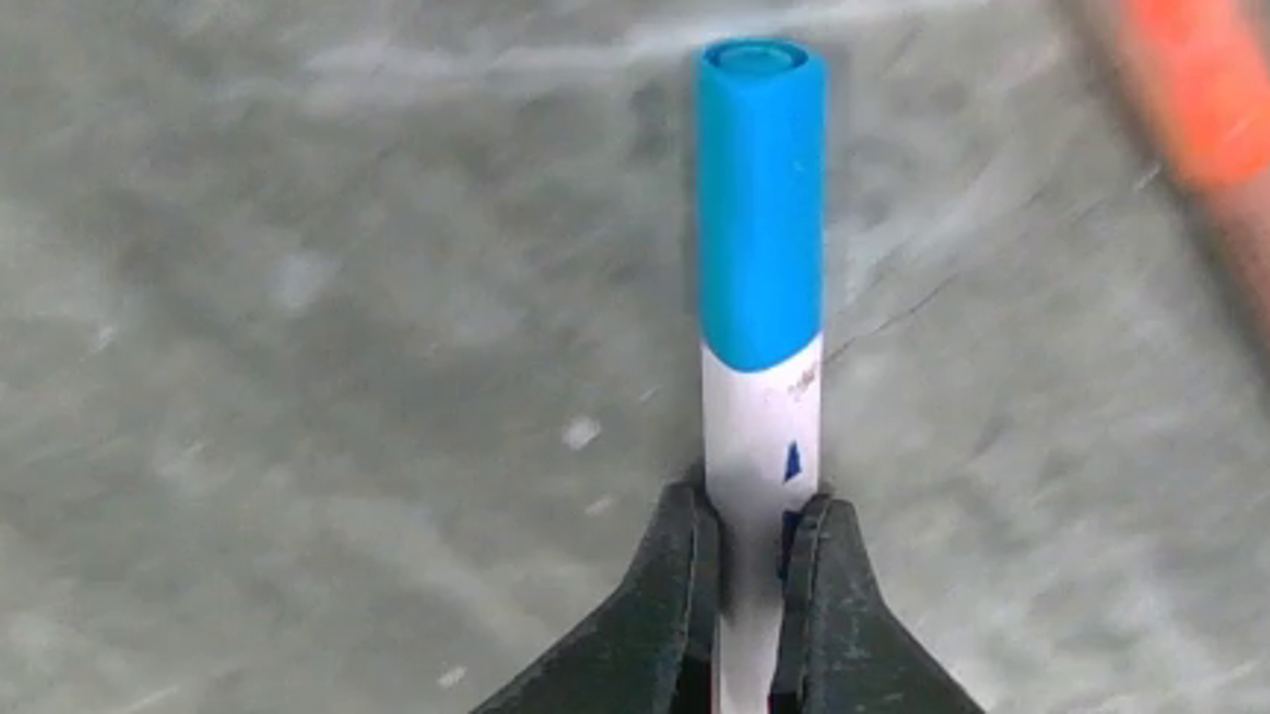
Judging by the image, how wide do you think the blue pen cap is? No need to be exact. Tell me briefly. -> Best guess: 1 centimetre.
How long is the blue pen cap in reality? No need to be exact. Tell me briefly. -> Somewhere around 3 centimetres.
